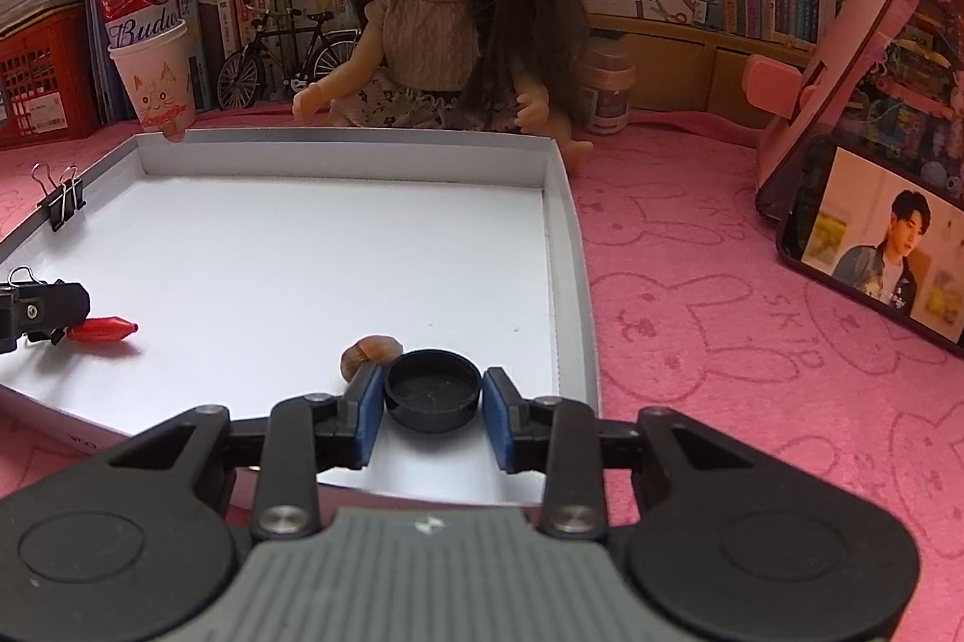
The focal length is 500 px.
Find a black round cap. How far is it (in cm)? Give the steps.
Position in the image: (433, 389)
Edge pixels: (430, 433), (434, 350)
Size in the image = sqrt((434 - 430)^2 + (433 - 350)^2) = 83 px
True size ≈ 2.8 cm
Depth = focal length * true size / size in the image = 500 * 2.8 / 83 = 16.9 cm
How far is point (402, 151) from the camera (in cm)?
30.4
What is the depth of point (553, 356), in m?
0.19
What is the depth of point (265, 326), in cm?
20.9
